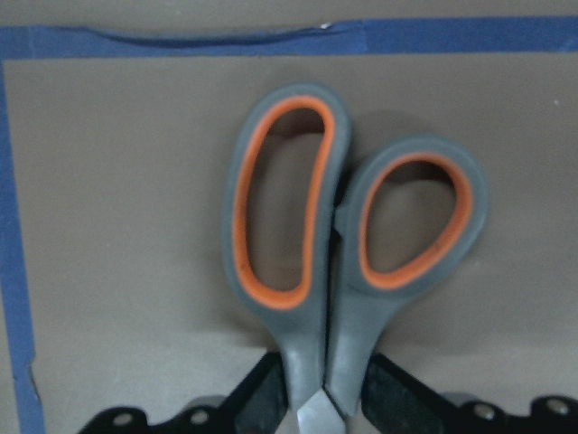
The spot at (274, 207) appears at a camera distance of 134 mm.
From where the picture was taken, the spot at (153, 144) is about 132 mm away.
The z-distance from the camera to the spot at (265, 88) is 127 mm.
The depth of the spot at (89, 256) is 140 mm.
